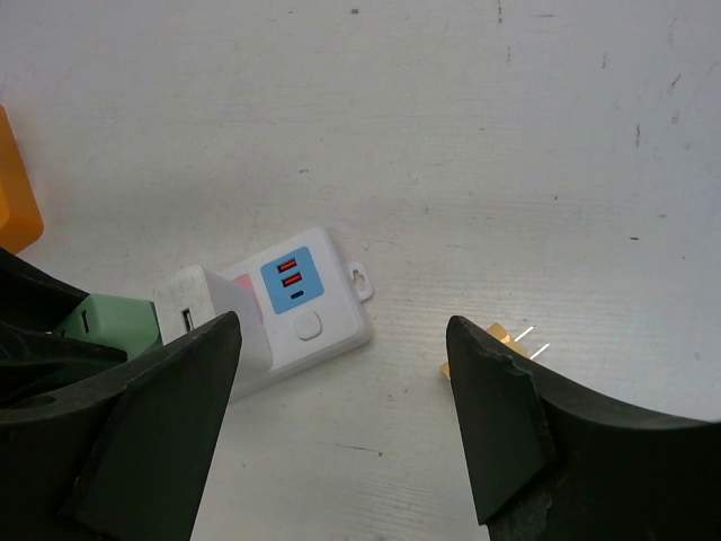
Assuming camera axes x right, y up, z backward, what's the position vector of the bigger white plug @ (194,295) with respect to the gripper fingertips, in cm?

-7.8, 0.7, -7.4

From the gripper camera's point of view, where exactly is the green USB charger? Please answer with x, y, z in cm using the axes x right, y up, z backward.

-12.4, -2.2, -22.0

